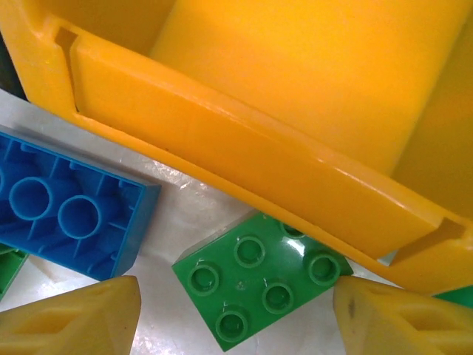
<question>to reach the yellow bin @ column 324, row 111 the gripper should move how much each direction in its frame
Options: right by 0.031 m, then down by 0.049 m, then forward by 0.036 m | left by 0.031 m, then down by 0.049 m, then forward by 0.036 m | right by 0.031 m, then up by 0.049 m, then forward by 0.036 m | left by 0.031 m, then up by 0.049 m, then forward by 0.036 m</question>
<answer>right by 0.031 m, then up by 0.049 m, then forward by 0.036 m</answer>
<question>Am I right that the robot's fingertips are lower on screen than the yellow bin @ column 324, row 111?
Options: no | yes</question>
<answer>yes</answer>
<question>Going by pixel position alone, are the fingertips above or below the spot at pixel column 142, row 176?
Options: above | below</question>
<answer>below</answer>
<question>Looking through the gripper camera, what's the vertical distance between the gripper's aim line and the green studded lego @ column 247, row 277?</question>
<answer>Up by 0.007 m.</answer>
